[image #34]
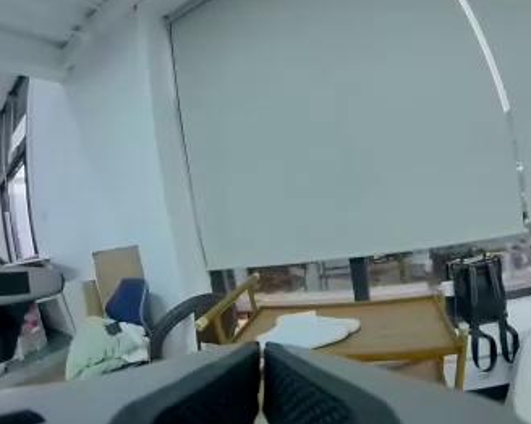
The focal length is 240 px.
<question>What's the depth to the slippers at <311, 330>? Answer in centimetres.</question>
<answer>69 cm</answer>
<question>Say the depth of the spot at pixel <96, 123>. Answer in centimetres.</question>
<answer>163 cm</answer>
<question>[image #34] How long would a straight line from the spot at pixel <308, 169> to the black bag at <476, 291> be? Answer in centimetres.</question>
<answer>97 cm</answer>
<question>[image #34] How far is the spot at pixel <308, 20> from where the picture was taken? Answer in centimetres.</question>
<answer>116 cm</answer>
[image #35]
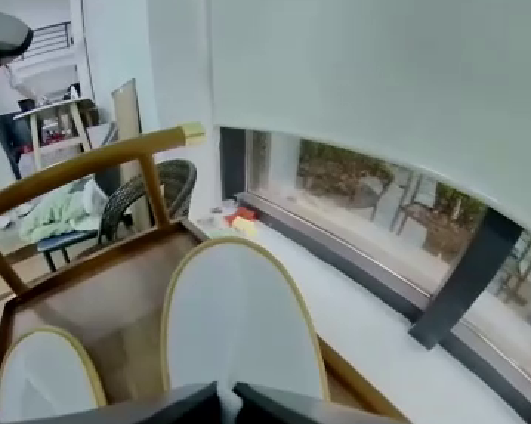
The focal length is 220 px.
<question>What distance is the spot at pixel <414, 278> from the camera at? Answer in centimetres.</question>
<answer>62 cm</answer>
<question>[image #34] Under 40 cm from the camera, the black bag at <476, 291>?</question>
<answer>No</answer>
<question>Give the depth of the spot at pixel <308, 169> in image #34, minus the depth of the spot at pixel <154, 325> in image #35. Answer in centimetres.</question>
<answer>105 cm</answer>
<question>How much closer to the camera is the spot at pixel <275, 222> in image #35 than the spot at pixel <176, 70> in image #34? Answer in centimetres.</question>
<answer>63 cm</answer>
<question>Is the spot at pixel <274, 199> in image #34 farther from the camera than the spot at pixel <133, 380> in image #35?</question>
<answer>Yes</answer>
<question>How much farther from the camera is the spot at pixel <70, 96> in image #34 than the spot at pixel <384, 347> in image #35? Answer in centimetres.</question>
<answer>137 cm</answer>
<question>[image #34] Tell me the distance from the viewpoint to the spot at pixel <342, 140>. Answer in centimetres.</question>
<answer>115 cm</answer>
